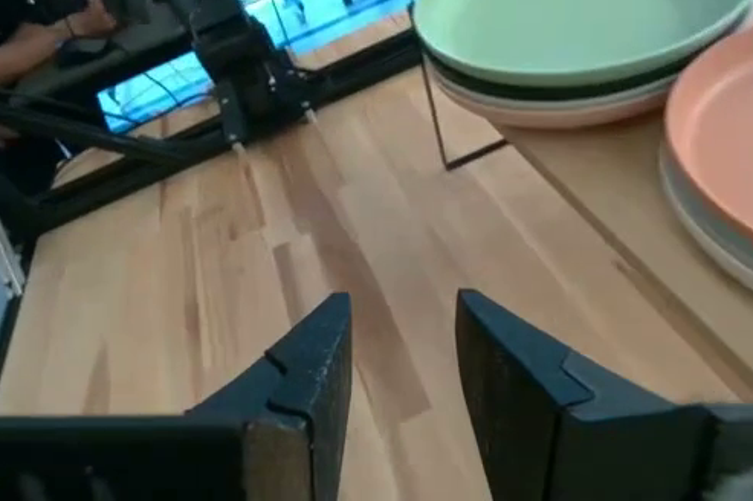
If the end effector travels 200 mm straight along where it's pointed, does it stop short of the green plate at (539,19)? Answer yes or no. yes
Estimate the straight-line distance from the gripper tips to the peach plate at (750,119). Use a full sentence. The peach plate at (750,119) lies roughly 232 mm from the fingertips.
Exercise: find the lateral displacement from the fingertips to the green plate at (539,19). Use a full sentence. The off-center distance of the green plate at (539,19) from the gripper centerline is 114 mm to the right.
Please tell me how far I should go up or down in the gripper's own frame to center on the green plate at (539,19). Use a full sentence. In the eye-in-hand camera, the up/down gap between the gripper's aim and the green plate at (539,19) is 71 mm up.
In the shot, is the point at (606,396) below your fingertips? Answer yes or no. Yes.
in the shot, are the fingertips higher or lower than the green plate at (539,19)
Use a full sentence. The fingertips are lower in the shot.
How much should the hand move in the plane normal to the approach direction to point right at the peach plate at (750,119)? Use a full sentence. The alignment correction needed for the peach plate at (750,119) in gripper coordinates is 179 mm to the right and 21 mm up.
